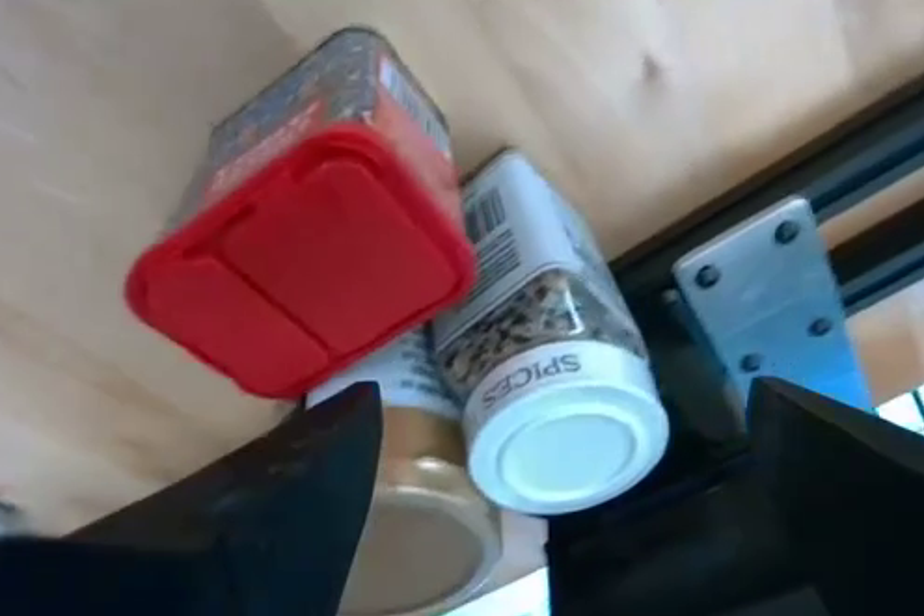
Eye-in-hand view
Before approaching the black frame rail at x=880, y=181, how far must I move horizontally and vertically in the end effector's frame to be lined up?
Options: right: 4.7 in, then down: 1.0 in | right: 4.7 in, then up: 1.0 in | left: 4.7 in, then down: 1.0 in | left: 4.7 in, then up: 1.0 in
right: 4.7 in, then up: 1.0 in
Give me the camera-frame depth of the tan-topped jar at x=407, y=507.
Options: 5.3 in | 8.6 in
5.3 in
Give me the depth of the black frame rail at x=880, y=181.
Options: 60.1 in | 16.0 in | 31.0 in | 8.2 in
8.2 in
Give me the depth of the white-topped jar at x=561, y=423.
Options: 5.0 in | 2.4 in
5.0 in
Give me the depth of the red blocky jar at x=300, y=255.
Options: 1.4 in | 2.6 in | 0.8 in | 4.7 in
4.7 in
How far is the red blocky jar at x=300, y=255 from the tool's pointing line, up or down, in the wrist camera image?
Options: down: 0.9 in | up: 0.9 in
up: 0.9 in
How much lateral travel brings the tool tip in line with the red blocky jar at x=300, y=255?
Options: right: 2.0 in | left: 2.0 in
left: 2.0 in
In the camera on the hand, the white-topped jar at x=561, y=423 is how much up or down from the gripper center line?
Down: 0.4 in.
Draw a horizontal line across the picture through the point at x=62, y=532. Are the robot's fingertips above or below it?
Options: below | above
above
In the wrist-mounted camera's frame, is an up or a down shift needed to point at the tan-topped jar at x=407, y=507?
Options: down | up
down
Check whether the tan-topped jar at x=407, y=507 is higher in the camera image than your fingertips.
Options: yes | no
no
